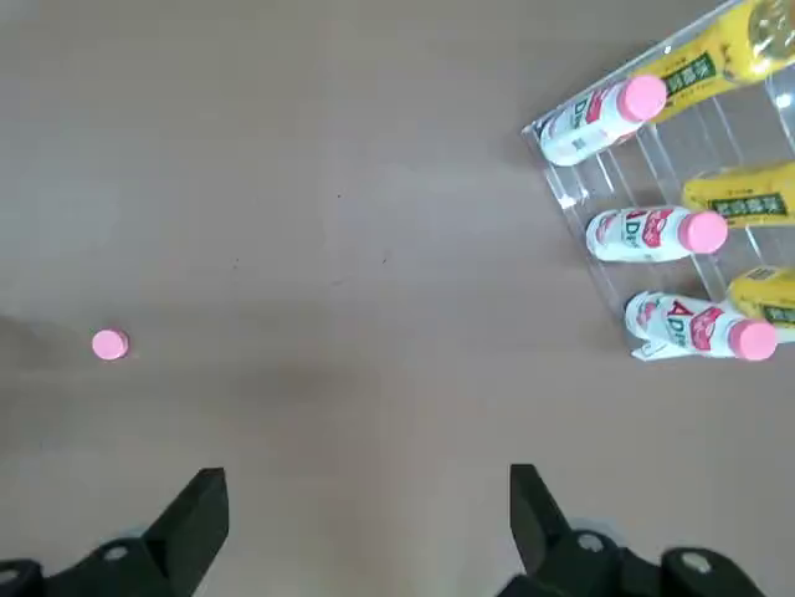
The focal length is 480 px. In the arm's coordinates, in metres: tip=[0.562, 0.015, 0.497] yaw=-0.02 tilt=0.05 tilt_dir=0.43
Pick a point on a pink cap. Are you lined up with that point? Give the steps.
Pink cap: pixel (644, 93)
Spot straight below the gripper: (376, 307)
Offset right in the picture ≈ 0.244 m
Offset up in the picture ≈ 0.213 m
Picture right, in the arm's axes = (cos(yaw), sin(yaw)) = (cos(-0.02), sin(-0.02)) = (1.000, -0.020)
Picture up, in the arm's axes = (-sin(yaw), cos(yaw)) = (0.020, 1.000)
Move = offset right × picture right + offset up × picture up = 0.244 × (1.000, -0.020) + 0.213 × (0.020, 1.000) = (0.248, 0.208) m
New position = tip + move = (0.562, 0.015) + (0.248, 0.208) = (0.810, 0.223) m
Distance to move = √(0.248² + 0.208²) = 0.324 m
Lined up (within 0.02 m)? 0.324 ≥ 0.02, so no
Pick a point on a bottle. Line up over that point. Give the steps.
Bottle: pixel (609, 112)
Spot straight below the gripper: (376, 307)
Offset right in the picture ≈ 0.225 m
Offset up in the picture ≈ 0.205 m
Picture right, in the arm's axes = (cos(yaw), sin(yaw)) = (cos(-0.02), sin(-0.02)) = (1.000, -0.020)
Picture up, in the arm's axes = (-sin(yaw), cos(yaw)) = (0.020, 1.000)
Move = offset right × picture right + offset up × picture up = 0.225 × (1.000, -0.020) + 0.205 × (0.020, 1.000) = (0.229, 0.200) m
New position = tip + move = (0.562, 0.015) + (0.229, 0.200) = (0.791, 0.215) m
Distance to move = √(0.229² + 0.200²) = 0.304 m
Lined up to begin with (within 0.02 m)? 0.304 ≥ 0.02, so no
